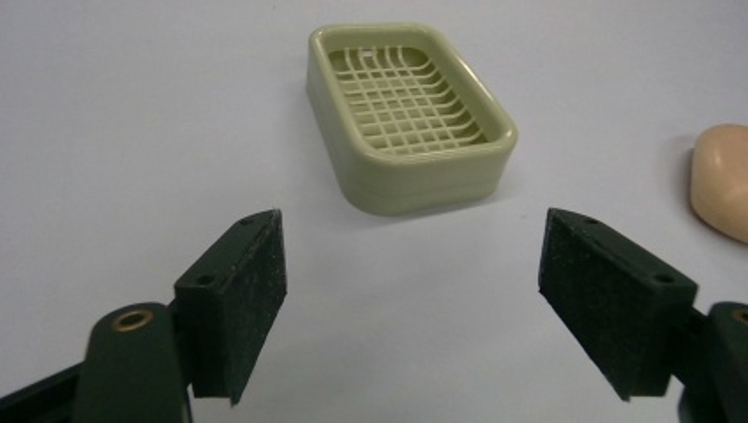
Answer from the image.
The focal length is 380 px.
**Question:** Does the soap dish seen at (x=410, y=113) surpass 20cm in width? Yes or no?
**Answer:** no

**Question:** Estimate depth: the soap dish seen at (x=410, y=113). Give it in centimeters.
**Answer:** Maybe 20.9cm.

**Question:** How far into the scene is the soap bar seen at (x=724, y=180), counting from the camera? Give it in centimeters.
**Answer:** Roughly 19.8cm.

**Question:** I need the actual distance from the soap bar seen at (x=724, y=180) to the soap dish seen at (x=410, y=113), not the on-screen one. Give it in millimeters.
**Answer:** Roughly 168mm.

